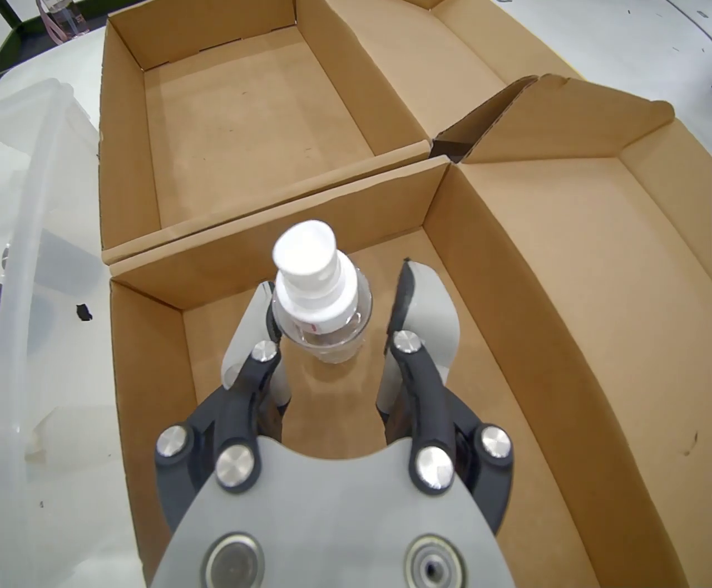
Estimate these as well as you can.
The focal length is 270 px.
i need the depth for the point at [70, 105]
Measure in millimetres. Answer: 165 millimetres
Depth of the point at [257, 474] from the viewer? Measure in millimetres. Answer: 55 millimetres
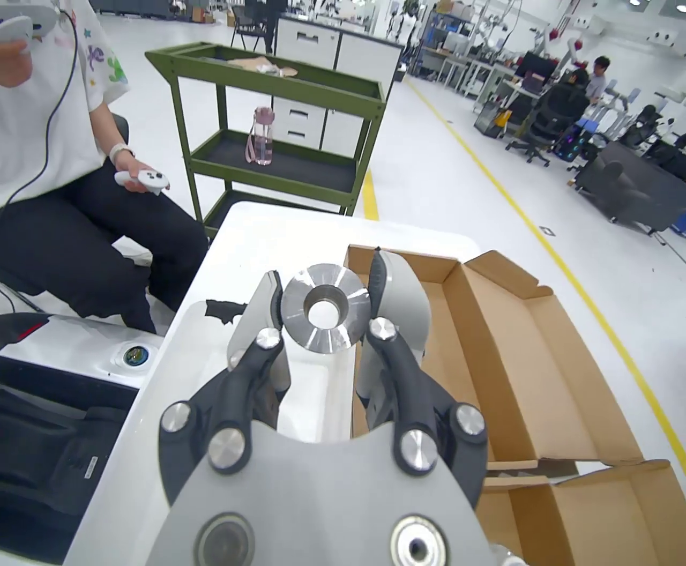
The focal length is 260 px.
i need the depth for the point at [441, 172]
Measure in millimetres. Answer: 2356 millimetres
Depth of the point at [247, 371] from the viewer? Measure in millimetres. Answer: 77 millimetres
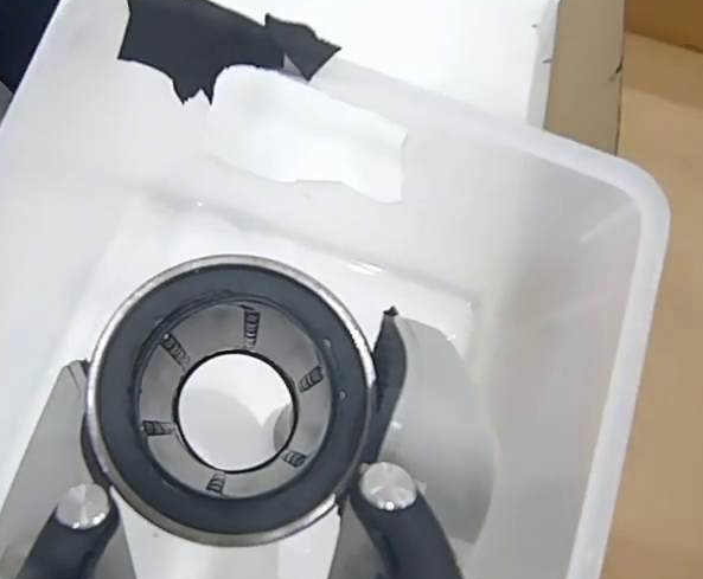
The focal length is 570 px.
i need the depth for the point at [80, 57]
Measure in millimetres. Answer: 179 millimetres
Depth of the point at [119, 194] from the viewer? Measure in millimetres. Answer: 251 millimetres
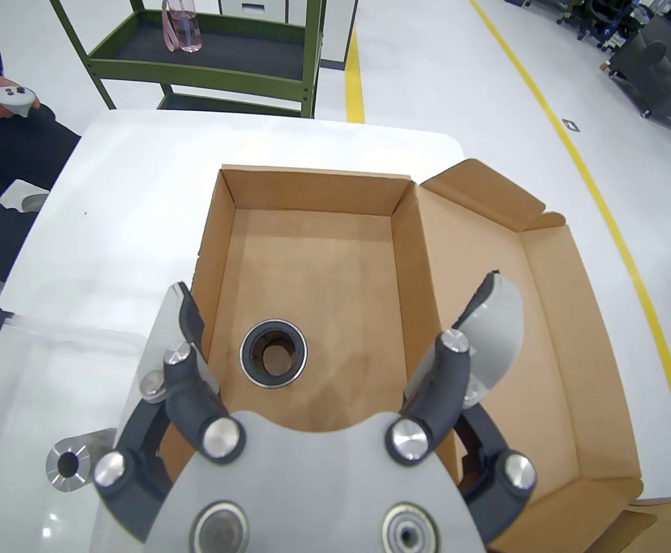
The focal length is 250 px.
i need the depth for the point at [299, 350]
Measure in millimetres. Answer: 190 millimetres
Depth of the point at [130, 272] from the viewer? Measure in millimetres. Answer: 276 millimetres
